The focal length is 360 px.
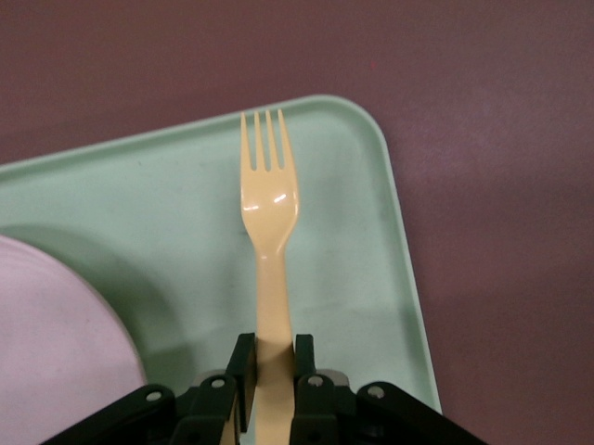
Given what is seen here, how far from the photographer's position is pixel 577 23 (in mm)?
195

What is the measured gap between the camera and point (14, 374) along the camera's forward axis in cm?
19.5

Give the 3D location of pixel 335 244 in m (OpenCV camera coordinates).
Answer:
(0.020, 0.011, 0.197)

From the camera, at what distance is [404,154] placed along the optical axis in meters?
0.198

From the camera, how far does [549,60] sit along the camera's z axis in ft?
0.642

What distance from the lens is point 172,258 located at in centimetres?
19.8

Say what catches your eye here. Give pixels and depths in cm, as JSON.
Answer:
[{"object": "light green tray", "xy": [371, 277], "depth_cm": 19.7}, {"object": "small yellow fork", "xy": [270, 199], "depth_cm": 16.3}]

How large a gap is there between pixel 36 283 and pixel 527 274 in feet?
0.883

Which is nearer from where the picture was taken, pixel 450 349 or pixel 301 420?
pixel 301 420

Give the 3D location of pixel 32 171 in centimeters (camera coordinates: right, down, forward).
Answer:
(-14.5, -2.8, 19.4)

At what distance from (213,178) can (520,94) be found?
0.576 ft

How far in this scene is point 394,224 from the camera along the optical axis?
0.627 feet

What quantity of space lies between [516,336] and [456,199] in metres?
0.084

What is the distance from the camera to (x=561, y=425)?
200 mm

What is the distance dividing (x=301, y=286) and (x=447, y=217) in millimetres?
90

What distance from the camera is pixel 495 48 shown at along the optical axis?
0.196 metres

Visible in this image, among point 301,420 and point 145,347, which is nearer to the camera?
point 301,420
